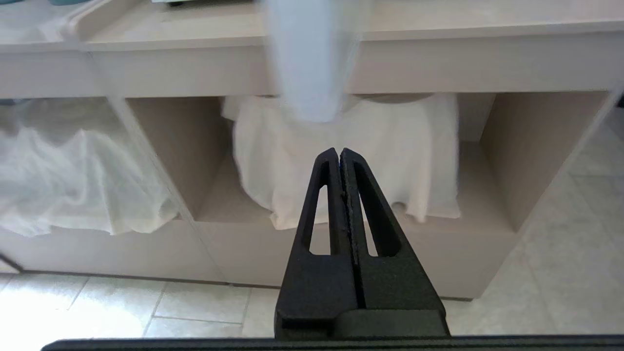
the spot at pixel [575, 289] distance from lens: 104.4 cm
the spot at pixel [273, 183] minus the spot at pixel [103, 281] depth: -37.2 cm
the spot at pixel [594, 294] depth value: 103.1 cm
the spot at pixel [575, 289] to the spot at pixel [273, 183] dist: 106.6 cm
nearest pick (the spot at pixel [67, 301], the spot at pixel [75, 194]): the spot at pixel [75, 194]
